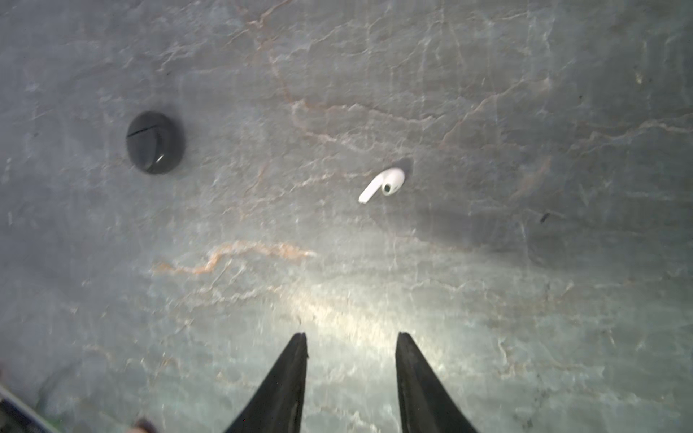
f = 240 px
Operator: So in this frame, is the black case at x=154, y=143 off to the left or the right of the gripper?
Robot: Left
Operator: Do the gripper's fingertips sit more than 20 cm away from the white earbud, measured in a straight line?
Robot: No
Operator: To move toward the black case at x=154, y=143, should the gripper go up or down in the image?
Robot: Up
